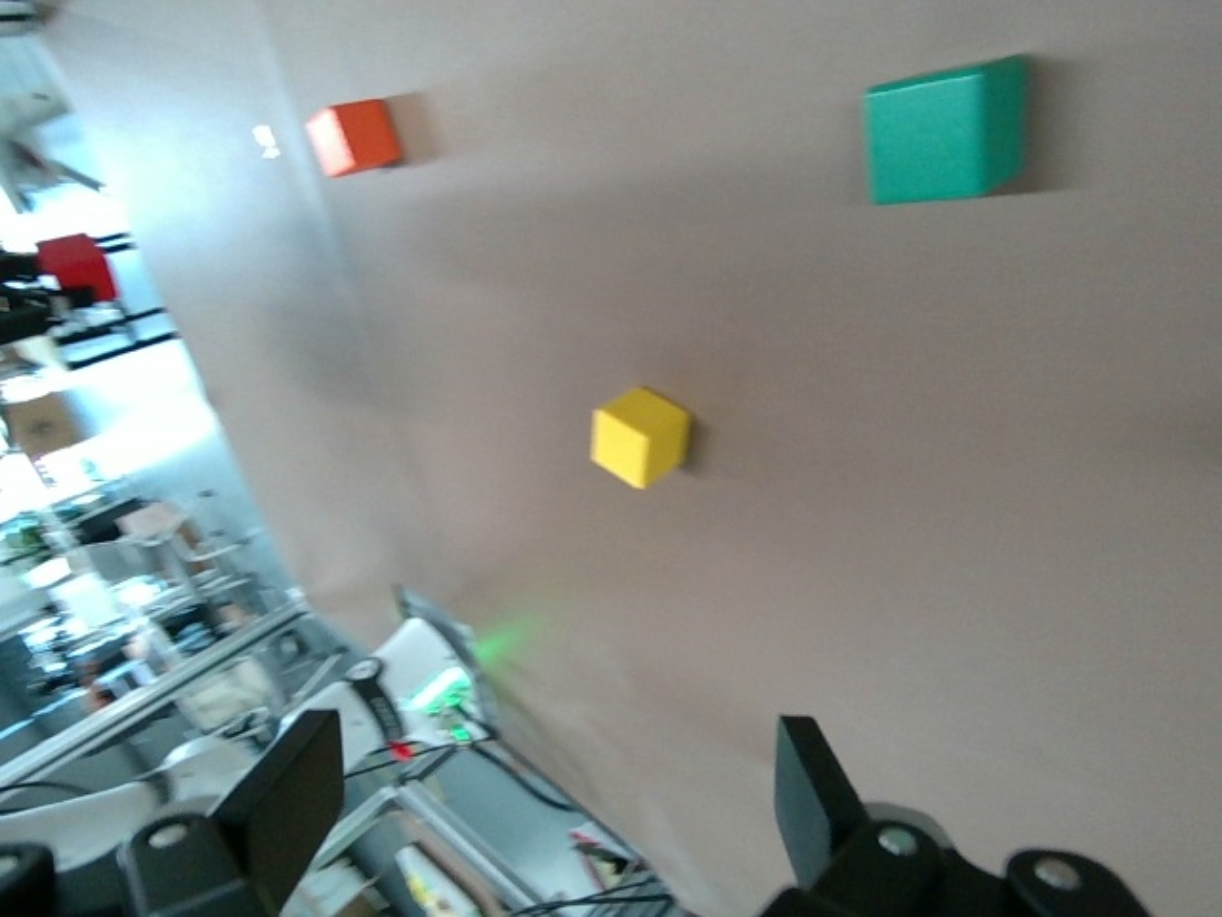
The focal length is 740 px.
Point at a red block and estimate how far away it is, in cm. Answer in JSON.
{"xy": [354, 138], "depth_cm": 61.7}
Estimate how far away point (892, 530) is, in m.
0.464
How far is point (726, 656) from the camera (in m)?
0.642
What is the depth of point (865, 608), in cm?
50.8
